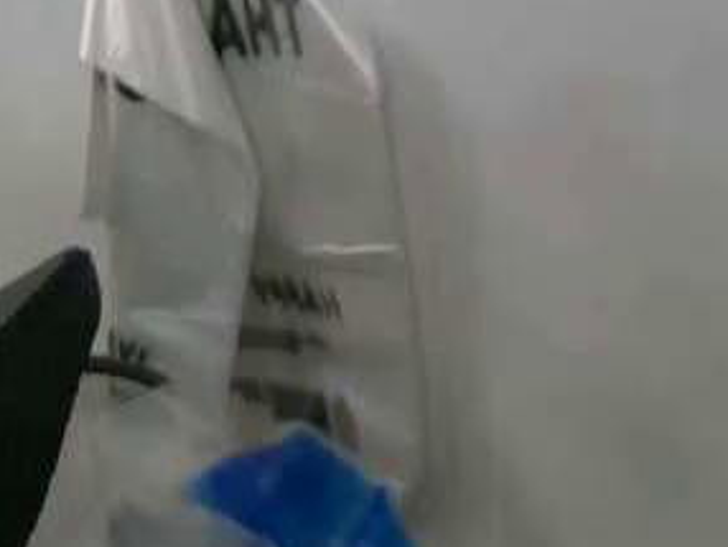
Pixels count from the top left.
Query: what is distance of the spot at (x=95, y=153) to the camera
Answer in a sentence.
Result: The spot at (x=95, y=153) is at a depth of 507 mm.
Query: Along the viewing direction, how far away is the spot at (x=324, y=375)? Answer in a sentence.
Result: The estimated depth of the spot at (x=324, y=375) from the camera is 542 mm.
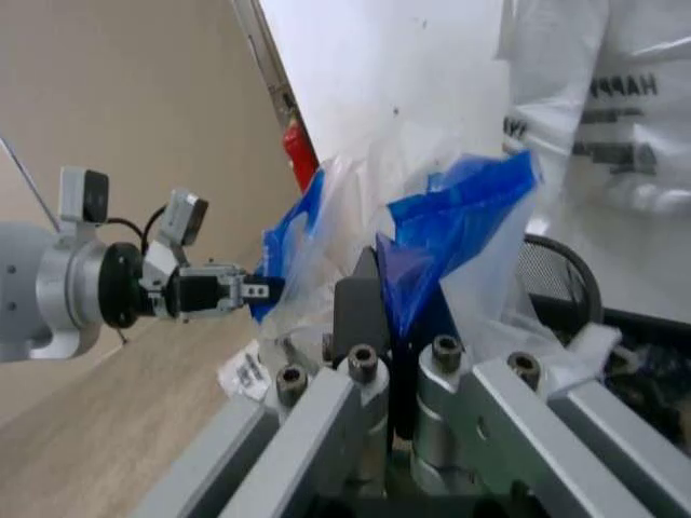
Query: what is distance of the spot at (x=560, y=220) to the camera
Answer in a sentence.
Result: The spot at (x=560, y=220) is at a depth of 531 mm.
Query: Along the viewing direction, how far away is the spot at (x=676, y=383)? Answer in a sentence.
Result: The estimated depth of the spot at (x=676, y=383) from the camera is 450 mm.
